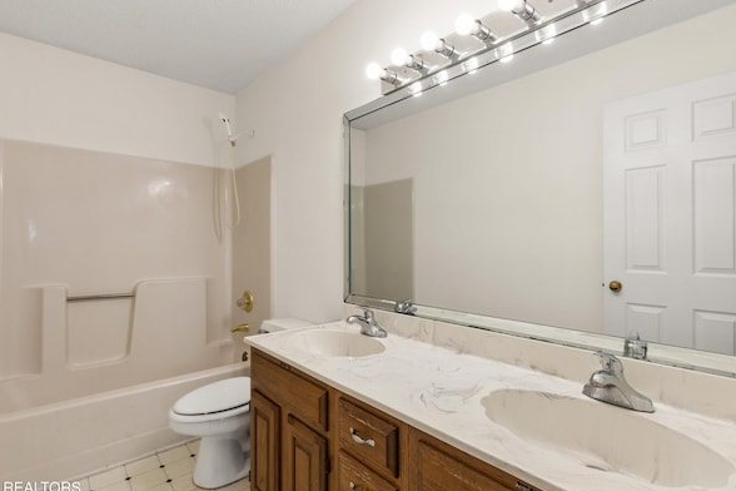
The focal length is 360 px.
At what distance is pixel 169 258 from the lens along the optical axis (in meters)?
2.57

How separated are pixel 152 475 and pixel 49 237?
1.49 metres

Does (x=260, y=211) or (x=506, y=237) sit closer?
(x=506, y=237)

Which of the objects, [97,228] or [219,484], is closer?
[219,484]

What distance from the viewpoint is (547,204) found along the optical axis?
3.64ft

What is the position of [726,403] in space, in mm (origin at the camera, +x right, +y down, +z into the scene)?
(786, 347, 787)

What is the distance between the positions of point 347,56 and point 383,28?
0.26m

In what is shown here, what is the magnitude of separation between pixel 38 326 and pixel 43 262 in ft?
1.22

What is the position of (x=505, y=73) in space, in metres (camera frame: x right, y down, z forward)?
(0.47, -0.59, 1.22)

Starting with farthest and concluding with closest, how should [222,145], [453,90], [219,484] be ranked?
1. [222,145]
2. [219,484]
3. [453,90]

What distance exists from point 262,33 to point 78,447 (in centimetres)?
248

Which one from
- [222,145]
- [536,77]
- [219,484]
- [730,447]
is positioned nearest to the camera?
[730,447]

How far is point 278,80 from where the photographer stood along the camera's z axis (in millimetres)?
2346

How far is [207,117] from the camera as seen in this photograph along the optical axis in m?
2.74

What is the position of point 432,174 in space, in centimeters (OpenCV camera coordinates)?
(26, -29, 146)

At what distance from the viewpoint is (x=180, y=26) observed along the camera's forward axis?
1.95m

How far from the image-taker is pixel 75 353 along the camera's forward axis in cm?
219

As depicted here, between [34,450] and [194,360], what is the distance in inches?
36.0

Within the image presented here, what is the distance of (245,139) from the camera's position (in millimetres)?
2715

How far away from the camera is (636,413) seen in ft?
2.65

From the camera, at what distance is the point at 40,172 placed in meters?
2.12

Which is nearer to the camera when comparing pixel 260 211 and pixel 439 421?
pixel 439 421

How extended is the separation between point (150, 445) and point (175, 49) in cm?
237
